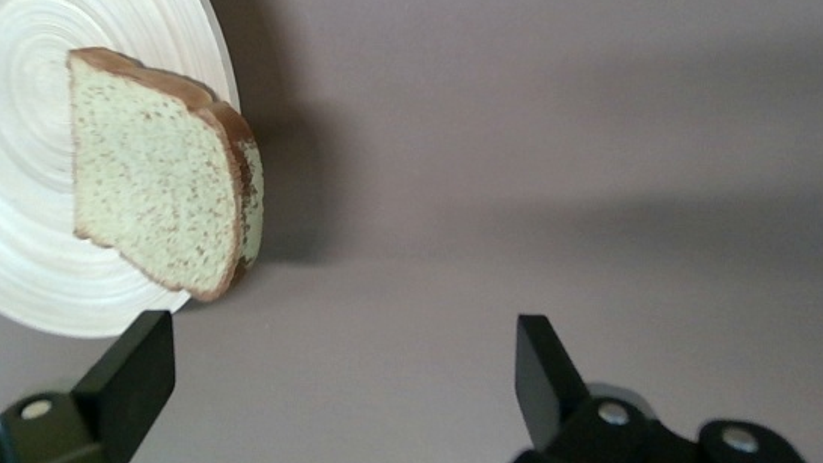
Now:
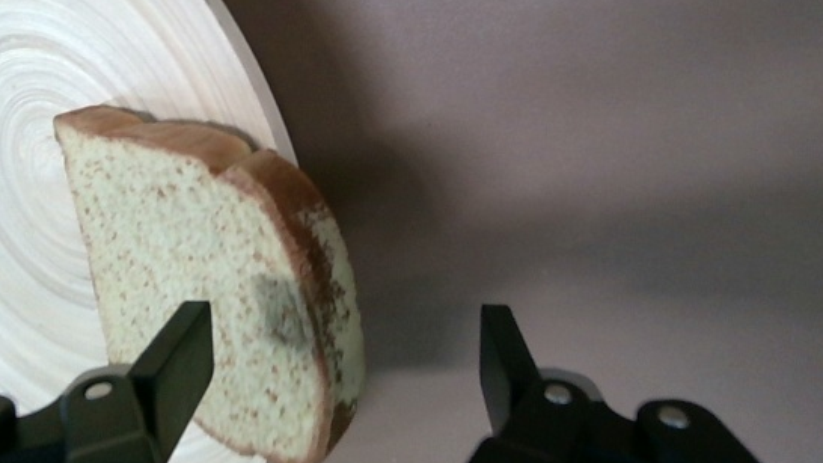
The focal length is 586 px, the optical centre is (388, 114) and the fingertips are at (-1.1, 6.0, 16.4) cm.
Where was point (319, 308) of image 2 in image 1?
[241, 198]
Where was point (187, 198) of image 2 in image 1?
[167, 122]
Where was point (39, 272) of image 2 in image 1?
[21, 159]
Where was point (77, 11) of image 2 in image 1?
out of view
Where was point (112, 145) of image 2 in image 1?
[115, 79]
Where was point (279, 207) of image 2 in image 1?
[228, 136]
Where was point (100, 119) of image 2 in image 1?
[105, 59]
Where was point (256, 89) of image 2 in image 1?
[223, 60]
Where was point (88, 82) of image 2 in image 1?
[95, 29]
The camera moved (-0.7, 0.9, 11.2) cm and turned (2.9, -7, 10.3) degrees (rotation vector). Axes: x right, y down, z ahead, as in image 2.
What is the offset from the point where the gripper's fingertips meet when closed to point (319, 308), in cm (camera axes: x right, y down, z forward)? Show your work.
Same point in image 1: (241, 198)
Lens distortion: small
With the camera's turn undone = (241, 198) rotated by (-2.9, 7, -10.3) degrees = (333, 245)
Parallax in y = 245 − 308 = -63 px
Pixels from centre = 245 − 114 = 131 px
Depth = (focal length × move down − pixels from centre × move ahead) / parallax = (586 × 0.9 − 131 × 11.2) / (-63) = (527.4 − 1467.2) / (-63) = -939.8 / (-63) = 14.9 cm
Right of the camera = (x − centre x) × depth / focal length = (319 − 388) × 14.9 / 586 = -1.8 cm
Down from the camera = (y − centre y) × depth / focal length = (308 − 114) × 14.9 / 586 = 4.9 cm
From the fingertips = (right, down, depth) − fingertips = (-1.8, 4.9, 14.9) − (-1.1, 6.0, 16.4) = (-0.7, -1.1, -1.5) cm
Between the fingers? maybe
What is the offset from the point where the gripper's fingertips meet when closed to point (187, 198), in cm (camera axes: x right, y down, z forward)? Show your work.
Same point in image 1: (167, 122)
Lens distortion: small
With the camera's turn undone = (167, 122) rotated by (-2.9, 7, -10.3) degrees = (252, 183)
Parallax in x = 252 − 187 = 65 px
Pixels from centre = 252 − 388 = -136 px
Depth = (focal length × move right − pixels from centre × move ahead) / parallax = (586 × (-0.7) − (-136) × 11.2) / 65 = (-410.2 − (-1523.2)) / 65 = 1113 / 65 = 17.1 cm
Right of the camera = (x − centre x) × depth / focal length = (187 − 388) × 17.1 / 586 = -5.9 cm
Down from the camera = (y − centre y) × depth / focal length = (198 − 114) × 17.1 / 586 = 2.5 cm
From the fingertips = (right, down, depth) − fingertips = (-5.9, 2.5, 17.1) − (-1.1, 6.0, 16.4) = (-4.8, -3.5, 0.7) cm
Between the fingers? no
